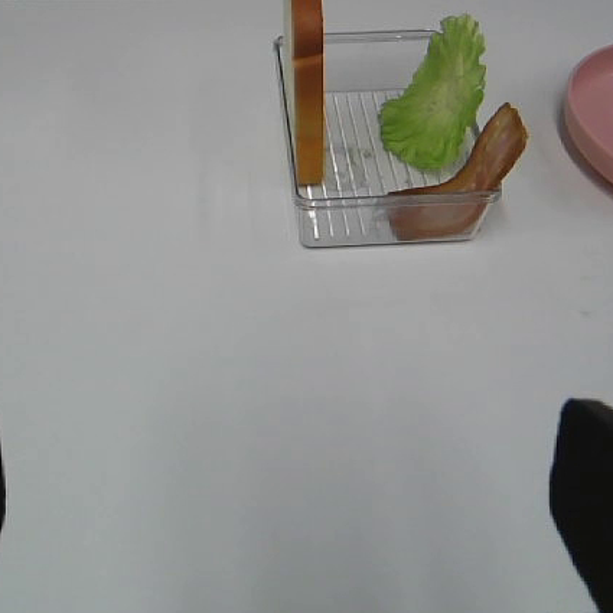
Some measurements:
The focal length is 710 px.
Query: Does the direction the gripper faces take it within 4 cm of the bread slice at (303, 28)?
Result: no
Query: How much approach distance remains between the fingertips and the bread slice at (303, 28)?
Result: 37 cm
